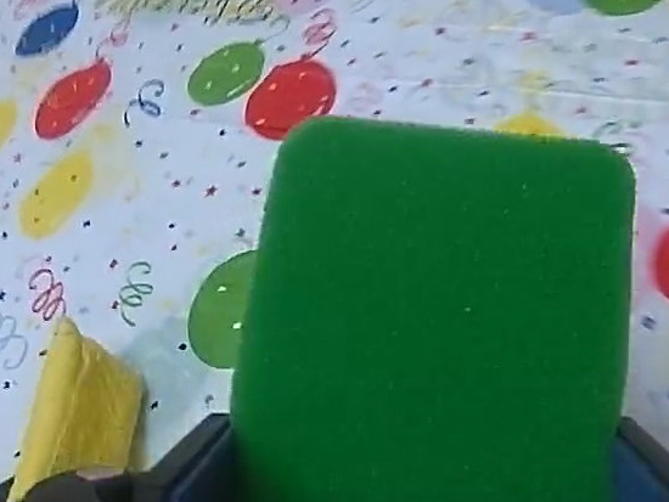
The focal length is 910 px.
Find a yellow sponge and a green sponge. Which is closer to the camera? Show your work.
Yellow sponge: pixel (82, 417), depth ≈ 28.5 cm
Green sponge: pixel (433, 340), depth ≈ 13.6 cm
Comparison: 13.6 < 28.5
Closer to the camera: green sponge
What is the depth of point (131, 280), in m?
0.36
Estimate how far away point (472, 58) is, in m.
0.39
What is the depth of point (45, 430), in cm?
27.4
